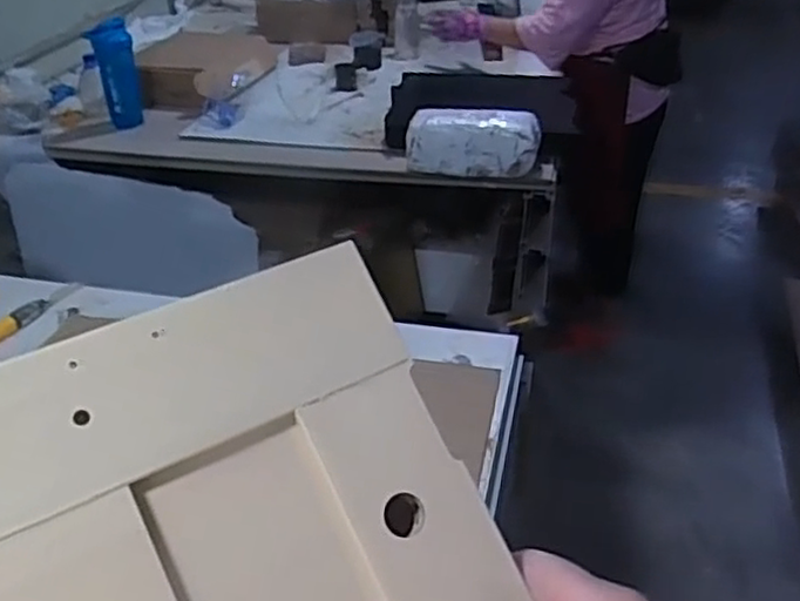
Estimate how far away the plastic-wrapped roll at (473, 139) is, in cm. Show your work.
Edges: (405, 141), (540, 143)
Real span ~ 26.8 cm
Span in the image = sqrt((540 - 405)**2 + (143 - 141)**2) = 135 px
Focal length ~ 780 px
Distance = focal length * real span / span in the image = 780 * 26.8 / 135 = 154.8 cm
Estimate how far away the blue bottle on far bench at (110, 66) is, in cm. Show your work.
Edges: (102, 21), (136, 126)
Real span ~ 25.1 cm
Span in the image = sqrt((136 - 102)**2 + (126 - 21)**2) = 110 px
Distance = focal length * real span / span in the image = 780 * 25.1 / 110 = 178.0 cm
